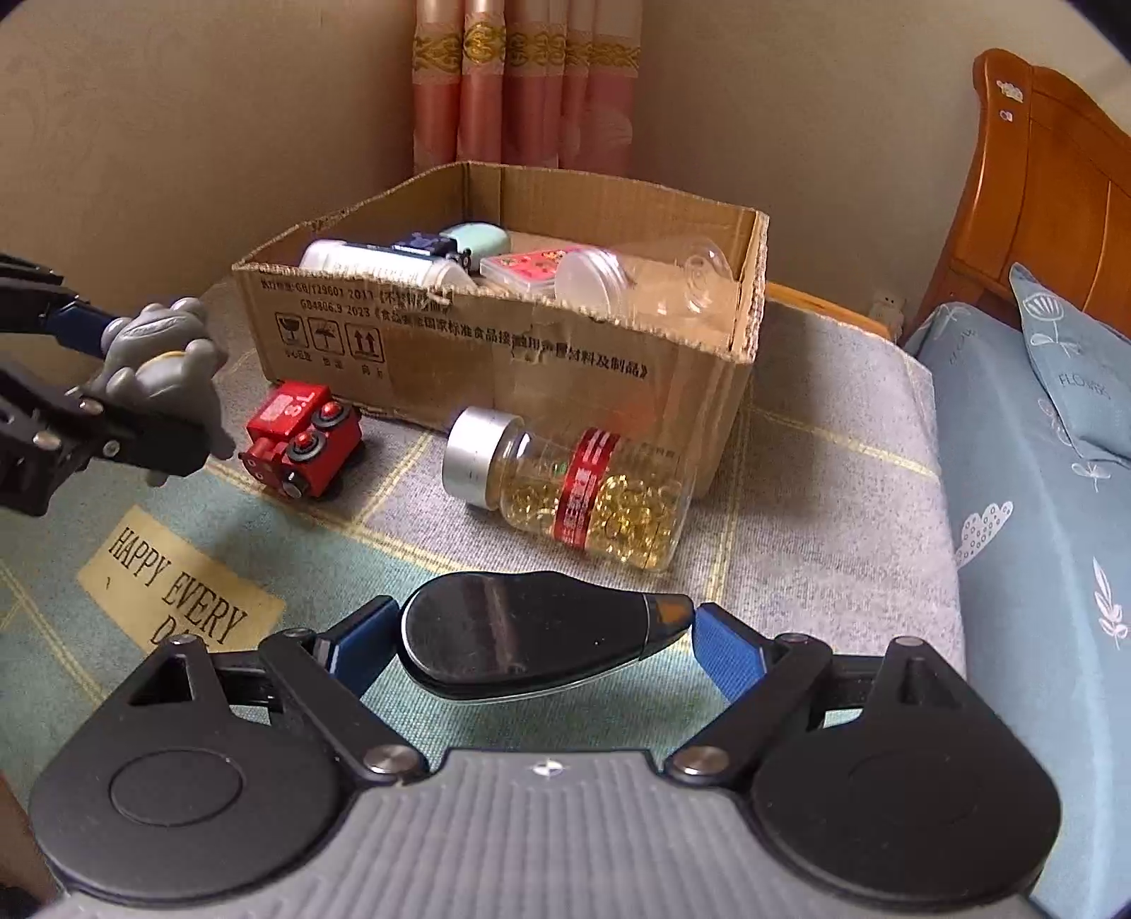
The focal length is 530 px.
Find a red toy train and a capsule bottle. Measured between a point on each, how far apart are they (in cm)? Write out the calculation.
Red toy train: pixel (305, 445), depth ≈ 20.4 cm
Capsule bottle: pixel (572, 488), depth ≈ 18.5 cm
Gap across the image ≈ 11.2 cm
Depth gap = 20.4 - 18.5 = 1.9 cm
Total distance = sqrt(gap across the image^2 + depth gap^2) = sqrt(11.2^2 + 1.9^2) = 11.4 cm
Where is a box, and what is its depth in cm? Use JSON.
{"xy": [495, 347], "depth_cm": 20.5}
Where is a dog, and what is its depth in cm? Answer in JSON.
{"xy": [163, 353], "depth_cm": 13.4}
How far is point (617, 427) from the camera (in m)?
0.209
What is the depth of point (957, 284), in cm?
77.4
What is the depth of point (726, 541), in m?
0.220
